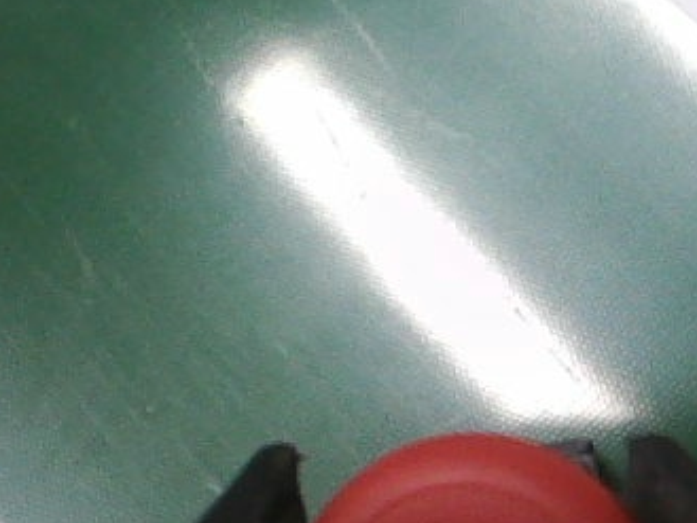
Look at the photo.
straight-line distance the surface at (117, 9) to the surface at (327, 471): 9.9 centimetres
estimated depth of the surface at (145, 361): 19.3 centimetres
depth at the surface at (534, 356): 17.7 centimetres
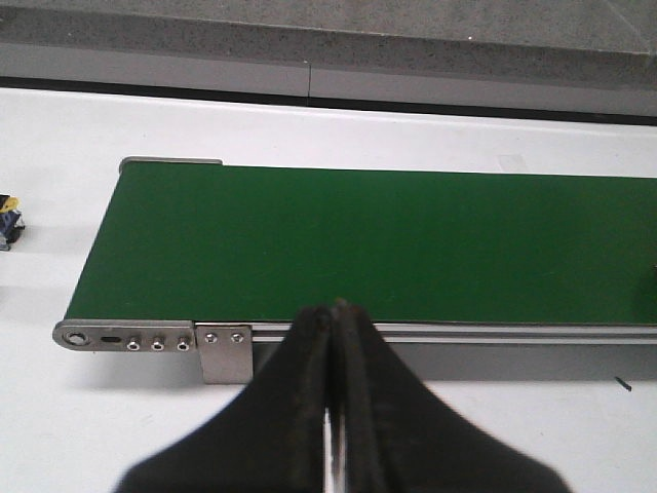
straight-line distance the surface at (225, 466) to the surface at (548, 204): 39.4 centimetres
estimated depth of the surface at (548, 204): 40.4 centimetres
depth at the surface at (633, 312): 33.2 centimetres
